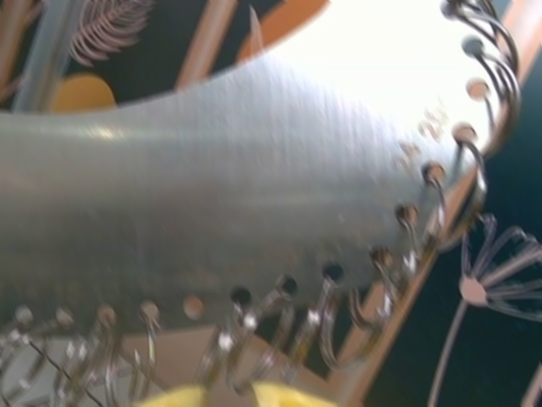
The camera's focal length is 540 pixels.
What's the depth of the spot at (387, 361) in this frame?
0.583 meters.
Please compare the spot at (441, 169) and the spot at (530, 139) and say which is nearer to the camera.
The spot at (441, 169).
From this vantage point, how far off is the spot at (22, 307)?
0.108 meters.
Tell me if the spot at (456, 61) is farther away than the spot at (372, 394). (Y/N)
N.
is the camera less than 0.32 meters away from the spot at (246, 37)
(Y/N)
N.
